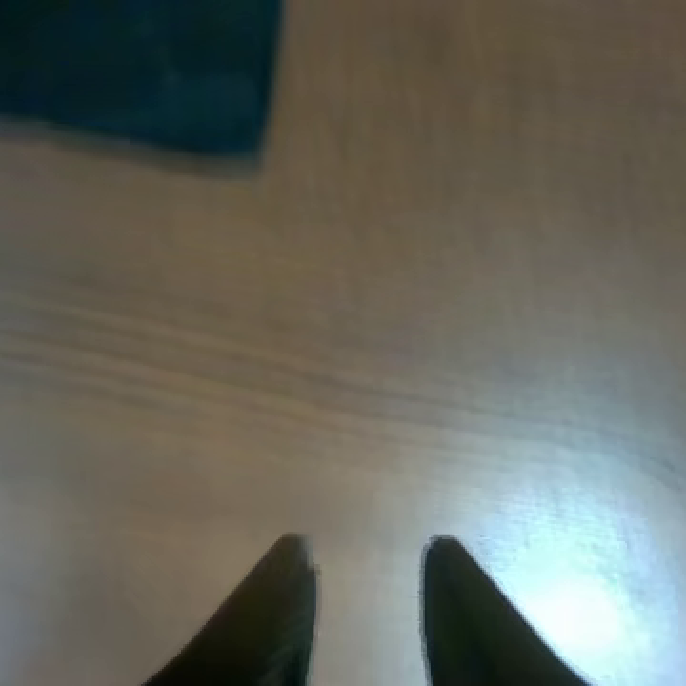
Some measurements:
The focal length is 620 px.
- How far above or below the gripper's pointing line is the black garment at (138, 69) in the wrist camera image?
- up by 2.7 inches
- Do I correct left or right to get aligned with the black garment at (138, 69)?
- left
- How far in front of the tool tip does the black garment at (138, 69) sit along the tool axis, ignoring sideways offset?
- 7.3 inches
